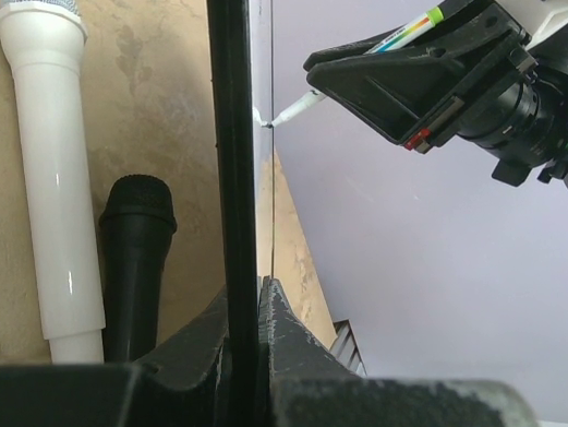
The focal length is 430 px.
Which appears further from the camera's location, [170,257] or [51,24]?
[170,257]

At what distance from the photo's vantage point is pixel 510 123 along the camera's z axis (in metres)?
0.300

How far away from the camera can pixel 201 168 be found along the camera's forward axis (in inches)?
16.89

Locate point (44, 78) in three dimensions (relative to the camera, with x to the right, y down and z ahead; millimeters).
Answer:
(-136, -76, 237)

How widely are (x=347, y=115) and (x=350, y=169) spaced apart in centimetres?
8.3

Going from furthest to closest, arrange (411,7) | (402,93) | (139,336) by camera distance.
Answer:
(411,7) > (402,93) > (139,336)

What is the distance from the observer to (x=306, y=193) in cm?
69.3

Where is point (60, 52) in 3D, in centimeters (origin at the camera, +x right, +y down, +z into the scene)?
(-13.0, -9.3, 24.3)

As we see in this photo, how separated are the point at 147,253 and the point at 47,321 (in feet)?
0.228

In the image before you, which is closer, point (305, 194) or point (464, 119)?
point (464, 119)

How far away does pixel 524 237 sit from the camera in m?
0.595

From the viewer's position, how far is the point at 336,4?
0.637 metres

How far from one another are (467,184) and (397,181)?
0.098m

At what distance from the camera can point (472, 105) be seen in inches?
10.77

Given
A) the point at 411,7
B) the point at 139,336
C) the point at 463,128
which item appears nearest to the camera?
the point at 139,336

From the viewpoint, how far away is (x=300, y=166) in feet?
2.266

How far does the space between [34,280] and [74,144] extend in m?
0.079

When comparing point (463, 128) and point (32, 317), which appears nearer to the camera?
point (32, 317)

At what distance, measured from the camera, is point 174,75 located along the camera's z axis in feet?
1.433

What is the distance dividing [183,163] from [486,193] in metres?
0.433

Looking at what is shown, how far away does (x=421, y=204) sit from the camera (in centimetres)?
63.7

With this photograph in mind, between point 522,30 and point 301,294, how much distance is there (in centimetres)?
40.9

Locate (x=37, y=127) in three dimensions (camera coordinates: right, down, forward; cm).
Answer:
(-13.7, -4.8, 23.3)
